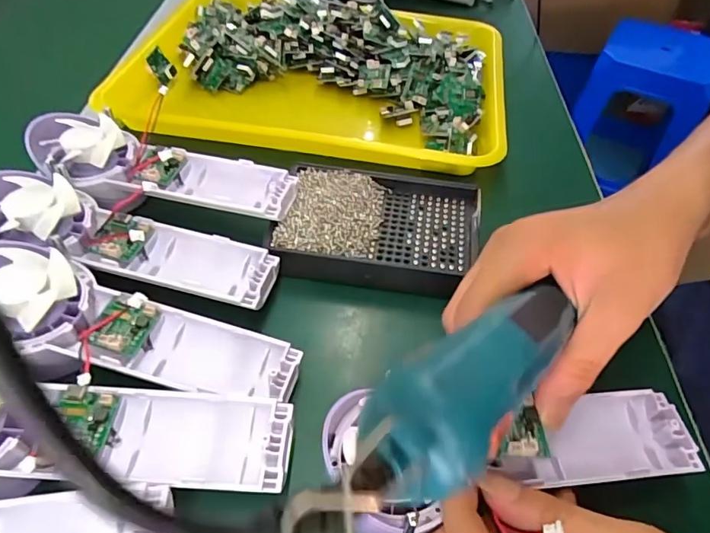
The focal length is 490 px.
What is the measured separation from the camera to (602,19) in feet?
4.63

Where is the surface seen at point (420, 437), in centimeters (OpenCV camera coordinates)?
(1.6, 4.1, 11.4)

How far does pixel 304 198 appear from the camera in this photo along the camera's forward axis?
0.33m

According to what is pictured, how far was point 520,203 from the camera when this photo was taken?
2.796 ft

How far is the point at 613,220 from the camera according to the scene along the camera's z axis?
23.4cm

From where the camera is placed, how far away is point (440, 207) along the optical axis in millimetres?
351

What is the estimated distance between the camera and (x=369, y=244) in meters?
0.32

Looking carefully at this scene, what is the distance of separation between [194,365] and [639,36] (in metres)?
1.39

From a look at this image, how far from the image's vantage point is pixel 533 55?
646 millimetres

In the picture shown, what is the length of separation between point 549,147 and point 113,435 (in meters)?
0.76

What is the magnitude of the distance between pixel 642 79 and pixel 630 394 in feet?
3.67

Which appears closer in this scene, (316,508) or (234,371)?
(316,508)

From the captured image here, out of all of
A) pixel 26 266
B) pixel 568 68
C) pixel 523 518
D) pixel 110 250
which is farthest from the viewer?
pixel 568 68

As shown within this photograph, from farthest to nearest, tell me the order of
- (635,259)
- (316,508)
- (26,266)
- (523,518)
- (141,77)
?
(141,77) > (26,266) > (635,259) > (523,518) > (316,508)

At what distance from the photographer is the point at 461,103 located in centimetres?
41.5

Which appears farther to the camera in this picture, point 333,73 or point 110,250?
point 333,73

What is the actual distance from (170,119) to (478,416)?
0.35 m

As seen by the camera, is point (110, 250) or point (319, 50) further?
point (319, 50)

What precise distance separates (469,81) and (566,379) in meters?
0.31

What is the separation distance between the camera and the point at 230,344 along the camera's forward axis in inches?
10.57

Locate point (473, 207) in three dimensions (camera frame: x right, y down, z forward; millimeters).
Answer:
(87, -43, 352)

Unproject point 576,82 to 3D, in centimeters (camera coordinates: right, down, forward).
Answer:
(65.1, -53.8, 141.3)

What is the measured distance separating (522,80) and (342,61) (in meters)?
0.33
